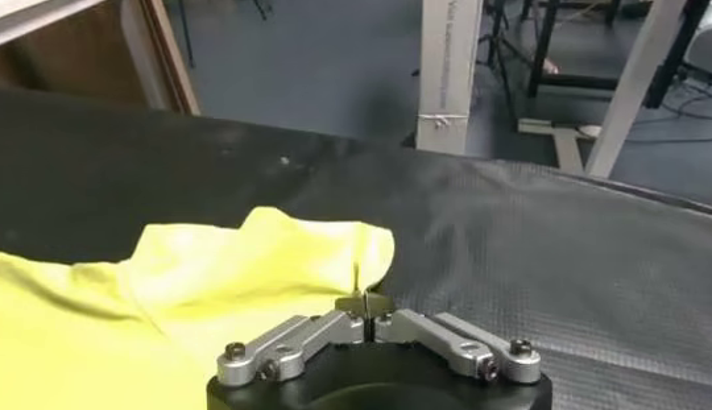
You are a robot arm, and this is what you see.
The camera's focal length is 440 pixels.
Looking at this photo, is point 154,135 or point 160,298 farther from where the picture was taken?
Point 154,135.
From this vantage point, how far off is point 471,21?
0.848 meters.
Does point 140,141 sit beyond the 0.7 meters mark from the camera?
No.
Would you say point 303,166 sits under 0.2 meters away from the camera?
No.
how far away is point 160,187 from the camera in this shot
0.338 meters.
